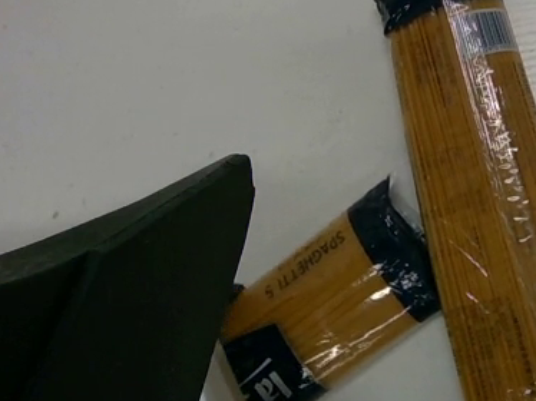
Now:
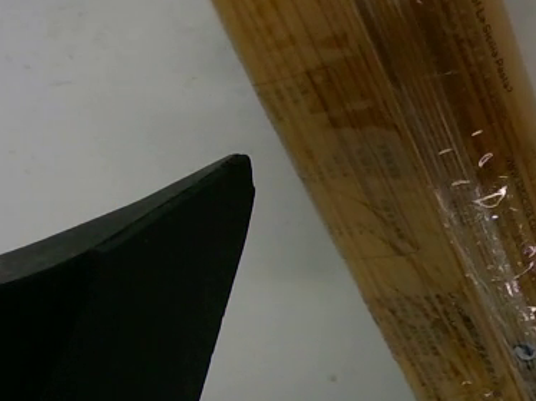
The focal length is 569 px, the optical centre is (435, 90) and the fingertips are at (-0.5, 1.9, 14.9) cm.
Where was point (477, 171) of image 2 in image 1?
[527, 208]
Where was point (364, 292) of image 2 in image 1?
[448, 306]
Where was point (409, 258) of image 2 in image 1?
[482, 269]
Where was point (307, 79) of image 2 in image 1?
[445, 154]
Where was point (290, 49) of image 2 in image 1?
[440, 138]
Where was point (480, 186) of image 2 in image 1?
[530, 220]
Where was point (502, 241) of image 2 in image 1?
out of view
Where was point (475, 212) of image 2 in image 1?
[524, 234]
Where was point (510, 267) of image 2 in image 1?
out of view
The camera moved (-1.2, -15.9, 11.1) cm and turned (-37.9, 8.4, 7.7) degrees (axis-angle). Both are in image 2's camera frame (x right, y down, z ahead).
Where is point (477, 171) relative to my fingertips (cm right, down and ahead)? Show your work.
In image 1: (527, 208)
Lens distortion: small
Corrected for the turn = (527, 208) rotated by (37.9, -8.4, -7.7) degrees = (433, -197)
Shift in y = -197 - 171 = -368 px
Pixels from centre = -197 - 90 = -287 px
Depth = (focal length * move down - pixels from centre * move ahead) / shift = (569 * (-15.9) - (-287) * 11.1) / (-368) = (-9047.1 - (-3185.7)) / (-368) = -5861.4 / (-368) = 15.9 cm
Right of the camera = (x - centre x) * depth / focal length = (477 - 435) * 15.9 / 569 = 1.2 cm
Down from the camera = (y - centre y) * depth / focal length = (171 - 90) * 15.9 / 569 = 2.3 cm
From the fingertips = (right, down, depth) - fingertips = (1.2, 2.3, 15.9) - (-0.5, 1.9, 14.9) = (1.7, 0.4, 1.0) cm
Would the fingertips close on that exact spot? maybe
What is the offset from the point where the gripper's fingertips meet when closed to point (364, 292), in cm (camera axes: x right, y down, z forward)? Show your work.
In image 1: (448, 306)
Lens distortion: small
Corrected for the turn = (448, 306) rotated by (37.9, -8.4, -7.7) degrees = (364, -82)
Shift in y = -82 - 292 = -374 px
Pixels from centre = -82 - 90 = -172 px
Depth = (focal length * move down - pixels from centre * move ahead) / shift = (569 * (-15.9) - (-172) * 11.1) / (-374) = (-9047.1 - (-1909.2)) / (-374) = -7137.9 / (-374) = 19.1 cm
Right of the camera = (x - centre x) * depth / focal length = (364 - 435) * 19.1 / 569 = -2.4 cm
Down from the camera = (y - centre y) * depth / focal length = (292 - 90) * 19.1 / 569 = 6.8 cm
From the fingertips = (right, down, depth) - fingertips = (-2.4, 6.8, 19.1) - (-0.5, 1.9, 14.9) = (-1.9, 4.9, 4.2) cm
Would the fingertips close on that exact spot? no
